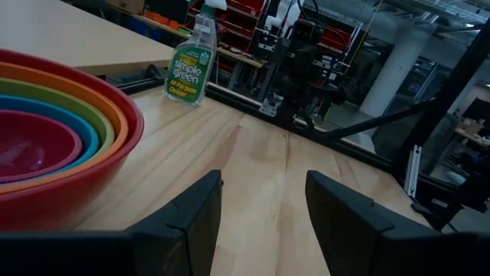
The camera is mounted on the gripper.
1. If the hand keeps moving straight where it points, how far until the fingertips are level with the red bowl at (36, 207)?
I'd say 24mm.
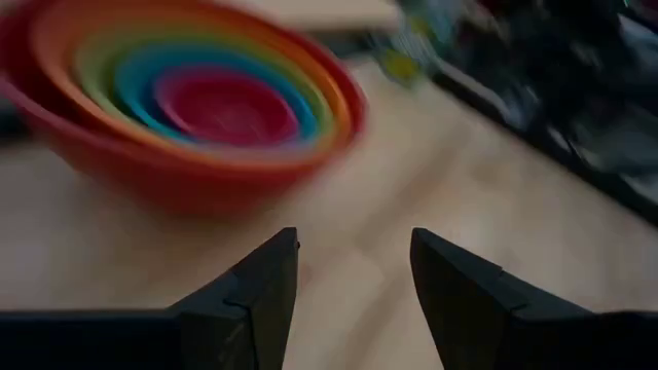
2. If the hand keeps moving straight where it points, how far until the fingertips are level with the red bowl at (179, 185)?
I'd say 74mm.
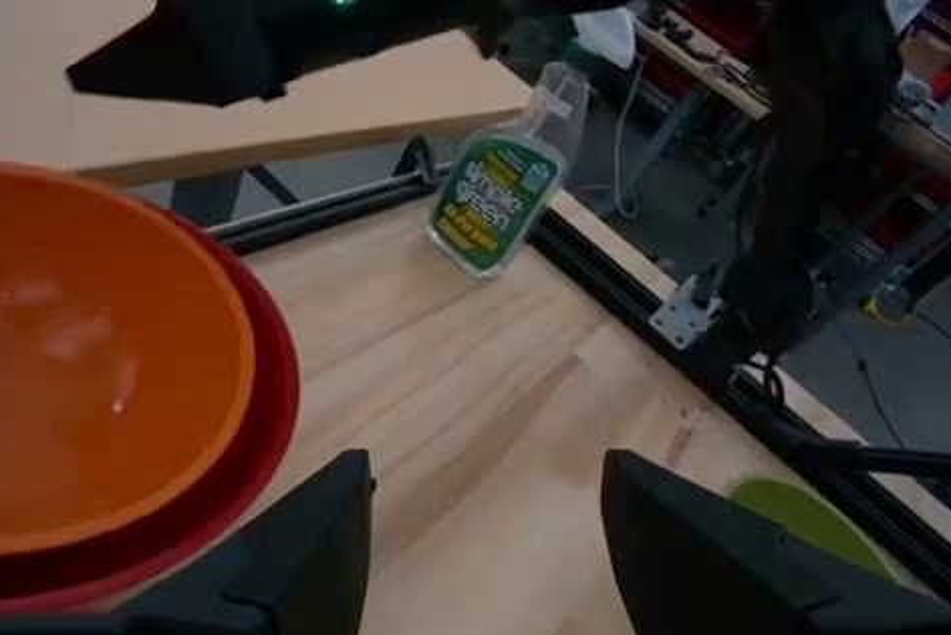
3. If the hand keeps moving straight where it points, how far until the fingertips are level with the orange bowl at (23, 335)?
I'd say 265mm.
